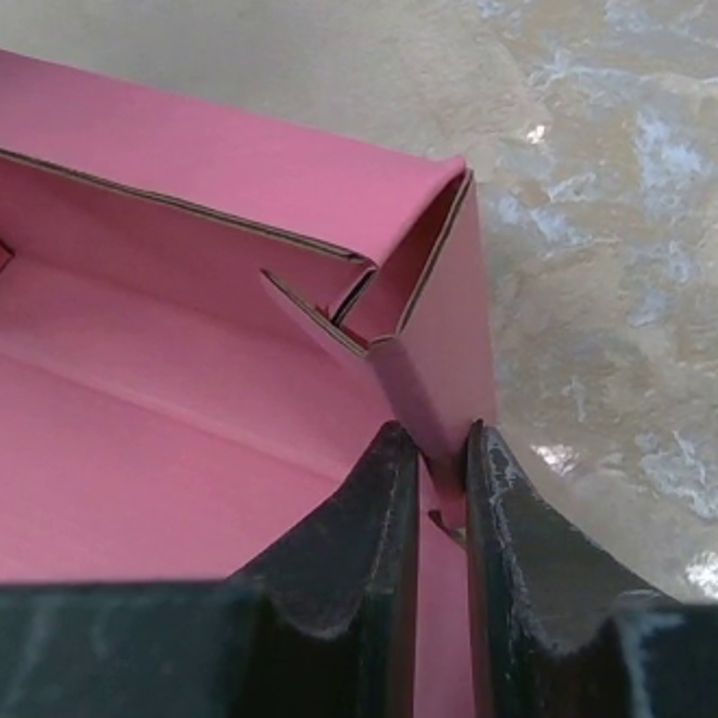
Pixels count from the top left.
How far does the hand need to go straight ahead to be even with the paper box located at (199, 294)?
Around 3.4 centimetres to go.
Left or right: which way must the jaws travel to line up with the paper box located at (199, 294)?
It's left for the paper box located at (199, 294).
